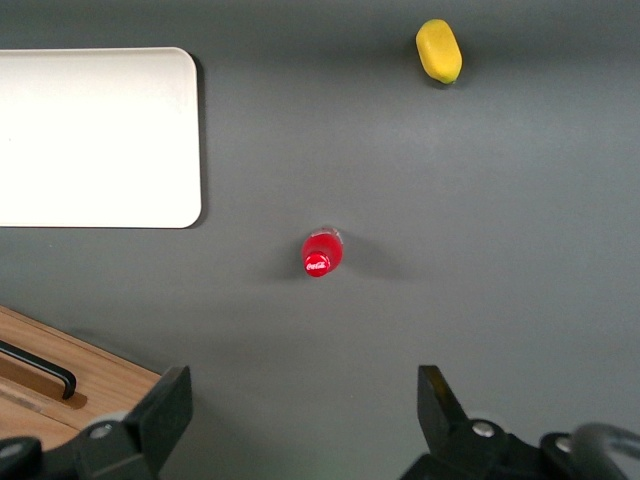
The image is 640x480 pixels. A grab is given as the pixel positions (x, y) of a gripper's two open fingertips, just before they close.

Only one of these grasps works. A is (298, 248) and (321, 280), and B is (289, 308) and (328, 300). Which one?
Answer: A

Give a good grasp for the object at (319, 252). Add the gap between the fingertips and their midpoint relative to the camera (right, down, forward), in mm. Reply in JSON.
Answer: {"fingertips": [[291, 263], [344, 249]], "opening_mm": 71, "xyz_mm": [-8, 20, 493]}

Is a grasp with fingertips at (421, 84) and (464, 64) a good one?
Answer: Yes

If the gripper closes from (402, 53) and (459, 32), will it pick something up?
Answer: Yes

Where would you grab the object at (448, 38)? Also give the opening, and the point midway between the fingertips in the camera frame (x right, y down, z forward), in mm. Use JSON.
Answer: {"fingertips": [[407, 65], [459, 37]], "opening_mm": 82, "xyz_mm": [156, -271, 548]}

